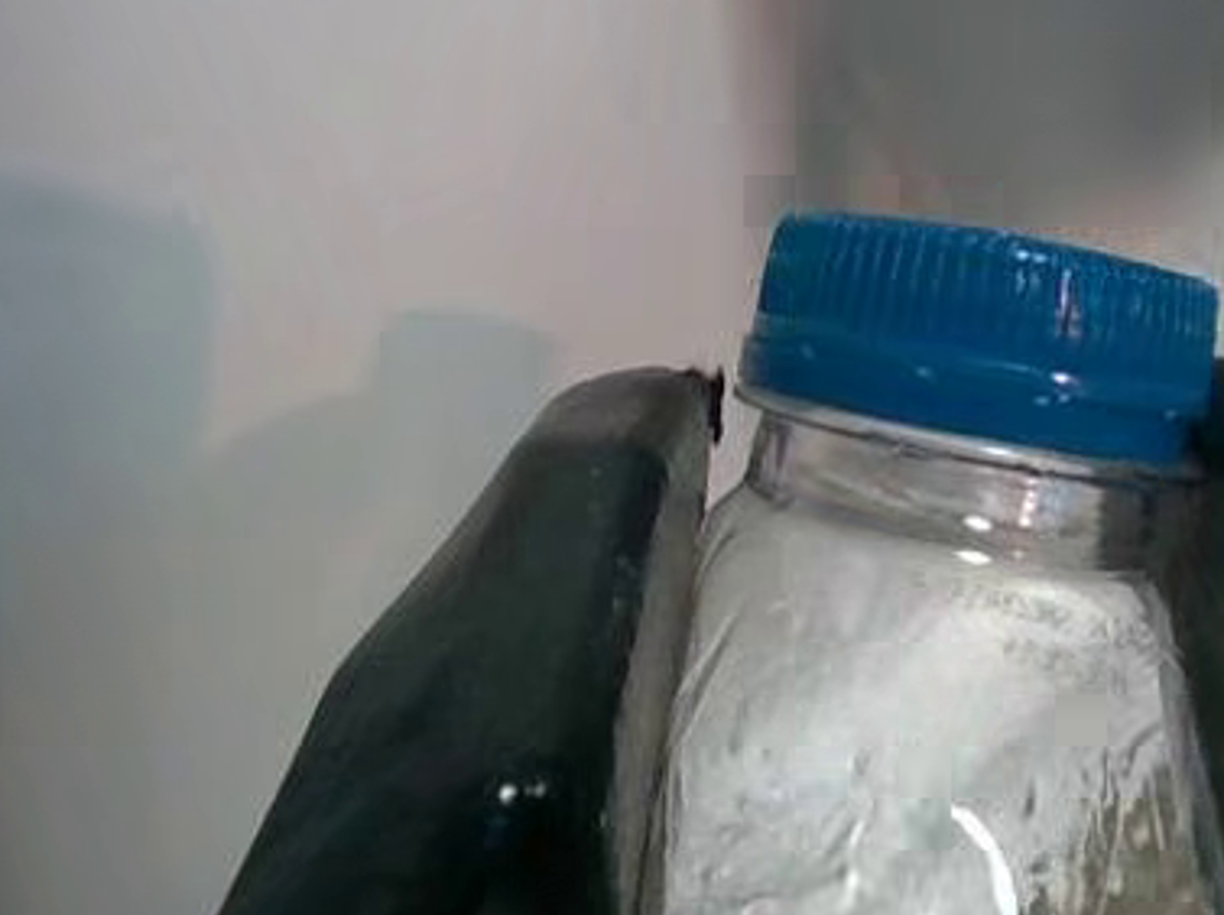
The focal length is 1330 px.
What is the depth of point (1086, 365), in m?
0.082
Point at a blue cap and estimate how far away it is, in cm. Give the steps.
Pixel: (985, 329)
Edge pixels: (762, 293), (1209, 374)
Apparent size = sqrt((1209 - 762)^2 + (374 - 293)^2) = 454 px
Actual size ≈ 3.0 cm
Distance = focal length * actual size / apparent size = 1330 * 3.0 / 454 = 8.8 cm
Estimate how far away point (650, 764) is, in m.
0.077
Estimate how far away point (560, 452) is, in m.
0.081
